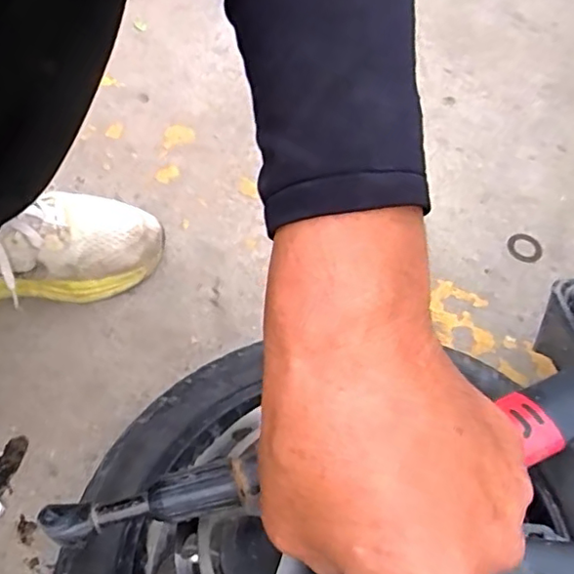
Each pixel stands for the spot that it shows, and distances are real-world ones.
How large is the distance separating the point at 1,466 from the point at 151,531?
0.562ft

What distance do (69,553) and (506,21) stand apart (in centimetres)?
93.9

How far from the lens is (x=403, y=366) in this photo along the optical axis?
0.589 feet

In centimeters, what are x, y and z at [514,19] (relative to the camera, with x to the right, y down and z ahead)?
(35.5, -41.8, 93.2)

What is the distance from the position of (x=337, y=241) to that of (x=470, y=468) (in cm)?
8.2

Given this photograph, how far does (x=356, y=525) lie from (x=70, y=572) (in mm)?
259

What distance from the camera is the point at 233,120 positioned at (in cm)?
71.9

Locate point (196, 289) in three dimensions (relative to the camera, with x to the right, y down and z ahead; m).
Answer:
(-0.089, 0.002, 0.589)

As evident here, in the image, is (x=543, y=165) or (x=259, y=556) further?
(x=543, y=165)

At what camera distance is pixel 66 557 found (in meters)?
0.367

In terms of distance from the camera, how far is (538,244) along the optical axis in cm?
65.6

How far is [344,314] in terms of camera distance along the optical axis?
171mm

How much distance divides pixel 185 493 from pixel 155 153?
0.460 meters

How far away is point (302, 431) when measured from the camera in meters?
0.177

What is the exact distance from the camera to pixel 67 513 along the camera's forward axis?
0.322 meters

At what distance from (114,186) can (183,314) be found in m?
0.186

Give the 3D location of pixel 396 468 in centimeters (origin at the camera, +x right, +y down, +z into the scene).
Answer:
(3.2, 5.3, 17.4)

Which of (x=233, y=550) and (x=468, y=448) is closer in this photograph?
(x=468, y=448)

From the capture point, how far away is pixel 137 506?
1.064 ft

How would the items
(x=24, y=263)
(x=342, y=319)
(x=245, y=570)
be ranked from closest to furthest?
(x=342, y=319) → (x=245, y=570) → (x=24, y=263)

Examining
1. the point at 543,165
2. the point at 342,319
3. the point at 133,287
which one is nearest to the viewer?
the point at 342,319

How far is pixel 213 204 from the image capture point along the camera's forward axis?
2.123 ft
